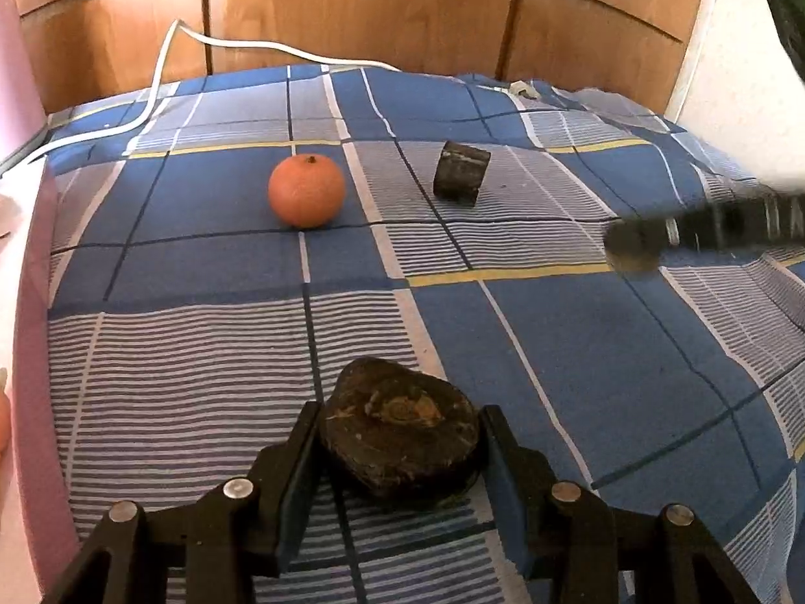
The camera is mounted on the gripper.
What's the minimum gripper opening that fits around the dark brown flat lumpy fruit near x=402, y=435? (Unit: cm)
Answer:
Roughly 4.3 centimeters.
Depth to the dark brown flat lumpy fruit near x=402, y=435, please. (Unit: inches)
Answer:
Looks like 3.7 inches.
